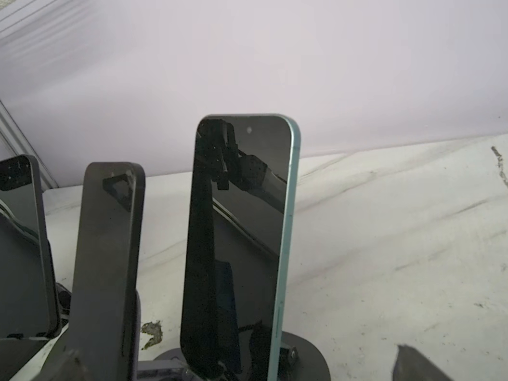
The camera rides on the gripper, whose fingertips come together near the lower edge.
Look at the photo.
Query: If we only count the gripper's forward direction, how far is the blue-edged phone at [236, 261] from the fingertips? Answer in a sentence.
Result: Counting only the direction the gripper points, the blue-edged phone at [236, 261] is ahead of the jaw tips by 3.1 inches.
